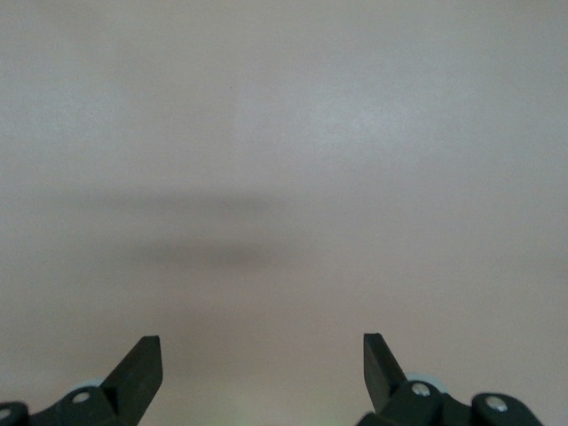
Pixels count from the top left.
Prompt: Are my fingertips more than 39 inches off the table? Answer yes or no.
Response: No.

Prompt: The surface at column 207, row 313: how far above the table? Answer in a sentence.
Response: Relative to the table, the height of the surface at column 207, row 313 is 0.0 inches.

